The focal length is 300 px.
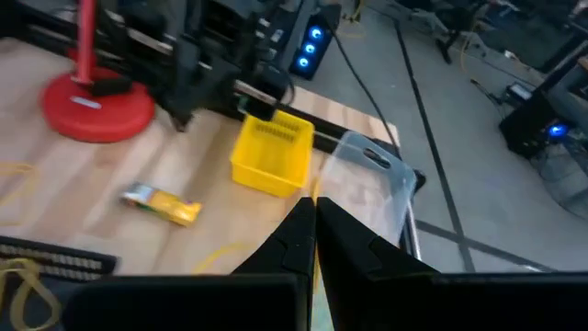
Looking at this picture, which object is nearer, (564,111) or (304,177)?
(304,177)

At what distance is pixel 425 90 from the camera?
2968mm

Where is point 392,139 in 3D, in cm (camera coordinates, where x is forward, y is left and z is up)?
(68.2, -22.8, 5.5)

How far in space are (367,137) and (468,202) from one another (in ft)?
5.68

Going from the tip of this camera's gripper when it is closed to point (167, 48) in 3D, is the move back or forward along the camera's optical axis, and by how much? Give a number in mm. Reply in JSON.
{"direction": "forward", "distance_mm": 213}

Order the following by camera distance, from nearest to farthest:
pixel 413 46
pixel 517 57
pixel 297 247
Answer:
pixel 297 247
pixel 413 46
pixel 517 57

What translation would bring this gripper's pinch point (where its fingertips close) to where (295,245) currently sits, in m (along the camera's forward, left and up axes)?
(-0.039, 0.010, -0.001)

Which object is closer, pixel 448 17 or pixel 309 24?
pixel 309 24

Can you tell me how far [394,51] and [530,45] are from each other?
2.14 m

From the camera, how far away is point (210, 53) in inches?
12.52

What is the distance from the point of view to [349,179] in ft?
1.84

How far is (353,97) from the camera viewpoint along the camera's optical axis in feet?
7.83

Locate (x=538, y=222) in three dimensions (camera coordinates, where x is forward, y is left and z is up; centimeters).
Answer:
(218.5, -181.4, -43.2)

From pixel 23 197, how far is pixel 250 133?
315 mm

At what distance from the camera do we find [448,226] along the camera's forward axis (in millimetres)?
1798

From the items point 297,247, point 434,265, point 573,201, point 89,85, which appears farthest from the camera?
point 573,201

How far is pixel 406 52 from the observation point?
11.382 ft

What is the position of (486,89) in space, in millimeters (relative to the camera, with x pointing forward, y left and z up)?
(3525, -2300, 875)

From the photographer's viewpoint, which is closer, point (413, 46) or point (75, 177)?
point (75, 177)

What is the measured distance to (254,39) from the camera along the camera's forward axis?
33.2 cm

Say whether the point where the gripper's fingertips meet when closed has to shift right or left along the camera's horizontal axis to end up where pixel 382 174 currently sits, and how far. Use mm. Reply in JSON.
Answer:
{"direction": "right", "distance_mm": 170}

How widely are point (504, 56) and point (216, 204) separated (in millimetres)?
5015

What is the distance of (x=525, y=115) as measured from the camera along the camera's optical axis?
280.5 cm

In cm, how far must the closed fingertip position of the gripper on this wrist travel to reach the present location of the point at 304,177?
33.6

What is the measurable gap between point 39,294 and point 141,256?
9.5 cm

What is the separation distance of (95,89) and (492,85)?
14.389 ft

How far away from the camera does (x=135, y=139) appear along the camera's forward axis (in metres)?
0.45
